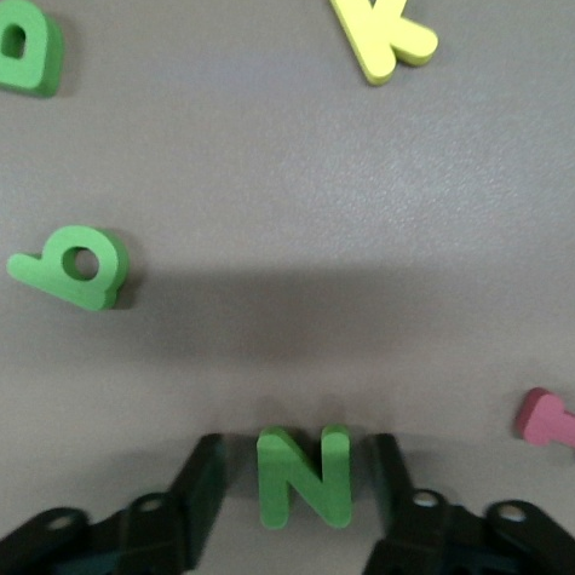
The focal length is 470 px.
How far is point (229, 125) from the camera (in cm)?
14.4
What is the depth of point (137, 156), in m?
0.145
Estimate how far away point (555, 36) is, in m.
0.141
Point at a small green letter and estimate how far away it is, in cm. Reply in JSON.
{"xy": [282, 463], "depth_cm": 14.6}
